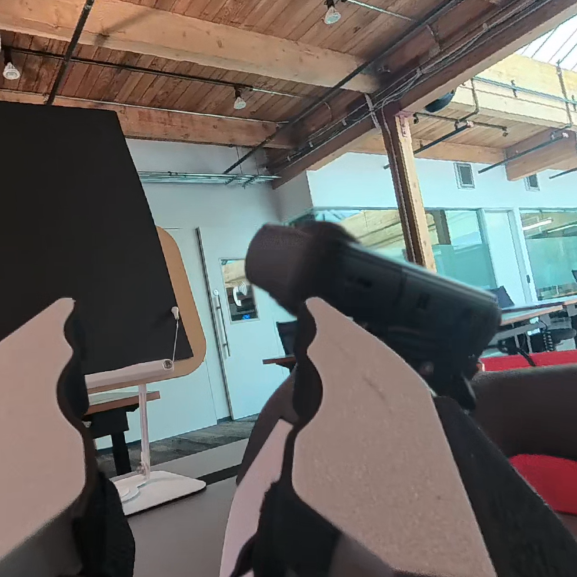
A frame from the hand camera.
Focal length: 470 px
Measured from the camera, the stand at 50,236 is 59 centimetres away.
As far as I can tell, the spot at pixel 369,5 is 441 centimetres from the camera.
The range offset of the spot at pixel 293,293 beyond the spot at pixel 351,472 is 9 centimetres.
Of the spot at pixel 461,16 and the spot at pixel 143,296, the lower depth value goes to the spot at pixel 143,296.
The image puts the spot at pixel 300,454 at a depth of 8 centimetres.
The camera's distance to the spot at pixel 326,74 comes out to 477 centimetres.
